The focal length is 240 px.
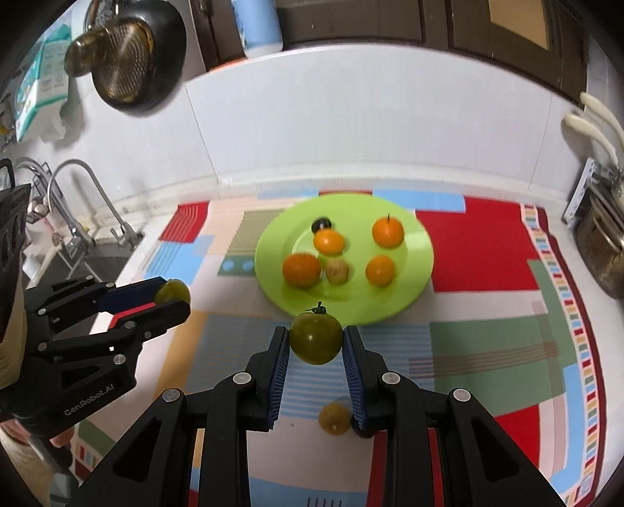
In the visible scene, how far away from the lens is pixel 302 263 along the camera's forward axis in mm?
249

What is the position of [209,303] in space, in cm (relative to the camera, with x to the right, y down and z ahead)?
(-13.2, 4.4, 27.5)

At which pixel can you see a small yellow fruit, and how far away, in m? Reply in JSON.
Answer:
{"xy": [334, 418], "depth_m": 0.159}

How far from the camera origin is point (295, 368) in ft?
0.701

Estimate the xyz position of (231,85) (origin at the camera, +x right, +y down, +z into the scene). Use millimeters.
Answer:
(-120, -262, 255)

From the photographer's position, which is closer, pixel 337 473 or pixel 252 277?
pixel 337 473

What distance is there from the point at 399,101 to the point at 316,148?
14.4cm

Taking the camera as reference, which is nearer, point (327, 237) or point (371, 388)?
point (371, 388)

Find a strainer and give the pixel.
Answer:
[120, 66]

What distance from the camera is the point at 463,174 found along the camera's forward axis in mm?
313

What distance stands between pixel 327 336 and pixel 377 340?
0.136m

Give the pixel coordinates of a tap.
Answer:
[97,183]

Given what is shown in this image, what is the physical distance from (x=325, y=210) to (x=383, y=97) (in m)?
0.187

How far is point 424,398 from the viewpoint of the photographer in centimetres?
6.6

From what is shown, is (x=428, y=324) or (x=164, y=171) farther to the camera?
(x=164, y=171)

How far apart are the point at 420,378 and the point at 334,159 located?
316mm

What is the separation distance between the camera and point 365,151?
32.4 cm

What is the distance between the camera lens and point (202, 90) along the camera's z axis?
0.848 feet

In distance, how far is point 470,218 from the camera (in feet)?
1.013

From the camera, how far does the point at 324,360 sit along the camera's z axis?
0.109 m

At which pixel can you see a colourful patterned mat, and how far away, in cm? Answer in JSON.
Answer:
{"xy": [479, 249], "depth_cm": 27.4}
